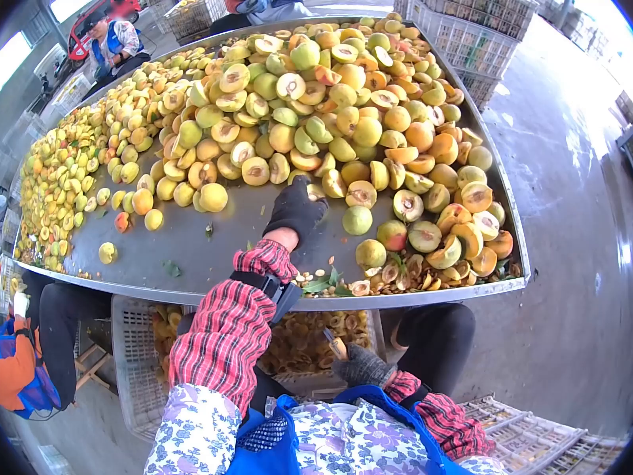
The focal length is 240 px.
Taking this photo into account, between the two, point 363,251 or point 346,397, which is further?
point 363,251

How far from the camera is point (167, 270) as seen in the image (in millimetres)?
468

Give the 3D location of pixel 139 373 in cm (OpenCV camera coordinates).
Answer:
(-64.3, 49.5, 60.3)

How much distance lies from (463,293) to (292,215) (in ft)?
1.051

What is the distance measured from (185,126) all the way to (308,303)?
441 mm

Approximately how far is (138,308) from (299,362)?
0.637 metres

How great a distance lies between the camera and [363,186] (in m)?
0.449

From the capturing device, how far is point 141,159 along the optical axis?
0.614m

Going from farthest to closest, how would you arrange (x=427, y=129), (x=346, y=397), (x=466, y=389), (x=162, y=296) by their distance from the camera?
(x=466, y=389)
(x=427, y=129)
(x=162, y=296)
(x=346, y=397)

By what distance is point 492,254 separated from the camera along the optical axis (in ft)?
1.261

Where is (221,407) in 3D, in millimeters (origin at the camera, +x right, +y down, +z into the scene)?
(-94, 167, 183)

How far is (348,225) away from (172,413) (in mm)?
405

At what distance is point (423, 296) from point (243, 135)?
1.585 ft

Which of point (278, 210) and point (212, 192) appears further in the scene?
point (212, 192)

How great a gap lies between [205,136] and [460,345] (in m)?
0.690

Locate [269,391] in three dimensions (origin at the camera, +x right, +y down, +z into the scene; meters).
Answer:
(-0.107, 0.346, 0.463)

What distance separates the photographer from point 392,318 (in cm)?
80.0

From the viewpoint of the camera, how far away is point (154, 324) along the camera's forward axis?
0.743 meters

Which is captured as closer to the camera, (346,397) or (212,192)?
(346,397)

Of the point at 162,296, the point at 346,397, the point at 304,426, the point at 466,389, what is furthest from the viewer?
the point at 466,389

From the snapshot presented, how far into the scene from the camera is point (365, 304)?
38.0cm

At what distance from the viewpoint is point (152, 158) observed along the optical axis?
2.045ft

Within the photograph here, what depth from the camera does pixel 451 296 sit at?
1.195ft
